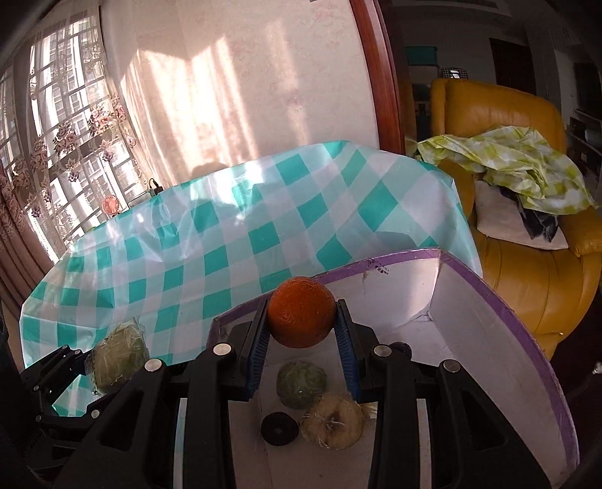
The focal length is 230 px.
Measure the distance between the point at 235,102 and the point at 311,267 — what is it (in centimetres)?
75.6

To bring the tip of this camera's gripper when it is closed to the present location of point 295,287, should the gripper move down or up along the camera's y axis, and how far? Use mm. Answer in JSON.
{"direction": "up", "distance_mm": 19}

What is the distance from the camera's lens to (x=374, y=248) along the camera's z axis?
0.31 metres

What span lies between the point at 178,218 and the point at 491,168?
1.03 m

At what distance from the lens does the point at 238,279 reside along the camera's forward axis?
40.9cm

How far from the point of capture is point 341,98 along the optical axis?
1.793 feet

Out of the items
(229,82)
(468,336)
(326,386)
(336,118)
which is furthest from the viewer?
(229,82)

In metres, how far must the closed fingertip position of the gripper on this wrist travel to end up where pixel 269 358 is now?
0.16

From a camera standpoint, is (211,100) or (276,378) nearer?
(276,378)

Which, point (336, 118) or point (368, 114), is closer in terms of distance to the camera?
point (368, 114)

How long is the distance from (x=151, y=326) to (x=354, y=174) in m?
0.46

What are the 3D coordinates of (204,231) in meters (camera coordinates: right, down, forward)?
(-0.218, -0.041, 0.485)

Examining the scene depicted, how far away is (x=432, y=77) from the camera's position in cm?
234.5

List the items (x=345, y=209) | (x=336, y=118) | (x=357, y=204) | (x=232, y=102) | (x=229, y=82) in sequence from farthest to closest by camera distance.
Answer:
(x=232, y=102) > (x=229, y=82) > (x=336, y=118) > (x=345, y=209) > (x=357, y=204)

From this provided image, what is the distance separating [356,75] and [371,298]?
0.57 m

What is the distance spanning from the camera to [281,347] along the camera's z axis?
0.25 m

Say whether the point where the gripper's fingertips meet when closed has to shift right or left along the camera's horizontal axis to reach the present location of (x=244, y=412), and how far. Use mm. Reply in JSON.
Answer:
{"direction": "left", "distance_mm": 60}

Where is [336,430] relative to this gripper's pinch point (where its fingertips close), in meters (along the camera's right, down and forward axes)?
(0.031, 0.132, 0.036)

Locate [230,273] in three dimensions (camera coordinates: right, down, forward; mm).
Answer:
(-137, 45, 425)

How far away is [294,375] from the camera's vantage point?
21.8 centimetres

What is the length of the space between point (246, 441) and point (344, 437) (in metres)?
0.09

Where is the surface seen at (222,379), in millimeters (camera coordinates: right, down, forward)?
(-27, 43, 65)

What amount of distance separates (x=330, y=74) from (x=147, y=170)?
1.08 m

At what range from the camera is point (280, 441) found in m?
0.17

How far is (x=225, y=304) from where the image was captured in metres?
0.37

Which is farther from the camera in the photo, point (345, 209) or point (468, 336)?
point (345, 209)

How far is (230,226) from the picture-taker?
0.48m
